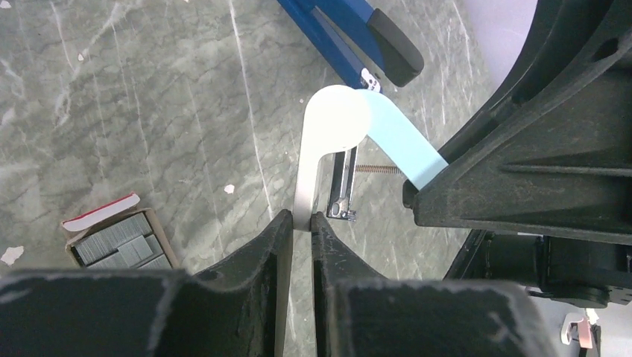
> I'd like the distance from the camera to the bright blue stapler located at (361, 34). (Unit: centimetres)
~26.0cm
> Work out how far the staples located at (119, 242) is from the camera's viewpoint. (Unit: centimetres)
~16.9cm
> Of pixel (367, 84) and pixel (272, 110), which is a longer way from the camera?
Pixel (367, 84)
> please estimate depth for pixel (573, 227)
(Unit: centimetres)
~11.2cm
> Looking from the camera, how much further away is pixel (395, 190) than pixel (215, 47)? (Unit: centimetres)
~10.7cm
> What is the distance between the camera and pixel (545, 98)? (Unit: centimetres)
~10.9cm
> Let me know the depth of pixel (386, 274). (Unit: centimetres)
~30.7cm
